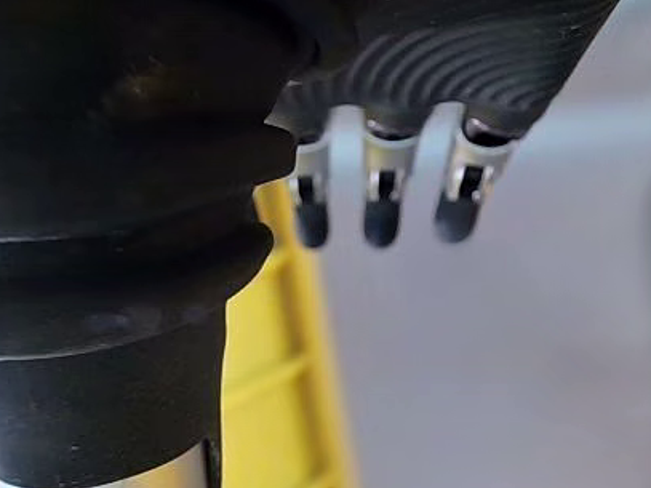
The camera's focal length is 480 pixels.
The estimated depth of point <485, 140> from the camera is 0.144m.
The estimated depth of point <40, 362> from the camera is 0.061m.
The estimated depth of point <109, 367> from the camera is 0.065m.
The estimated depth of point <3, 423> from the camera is 0.064m.
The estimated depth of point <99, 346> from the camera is 0.059m.
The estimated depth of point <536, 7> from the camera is 0.080m.
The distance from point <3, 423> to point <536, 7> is 0.100m.
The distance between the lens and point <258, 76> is 0.064m.
